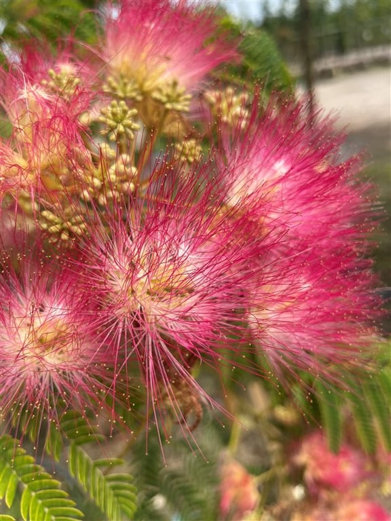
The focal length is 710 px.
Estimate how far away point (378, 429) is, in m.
0.213
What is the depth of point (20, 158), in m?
0.173
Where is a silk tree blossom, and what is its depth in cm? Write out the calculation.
Position in the image: (171, 284)
Endpoints: (163, 408), (169, 168)
Span in pixels = √((169 − 163)² + (408 − 168)²) = 240 px
Real span ≈ 5.5 cm
Depth = focal length × real span ÷ span in pixels = 710 × 5.5 ÷ 240 = 16.3 cm
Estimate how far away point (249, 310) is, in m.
0.169
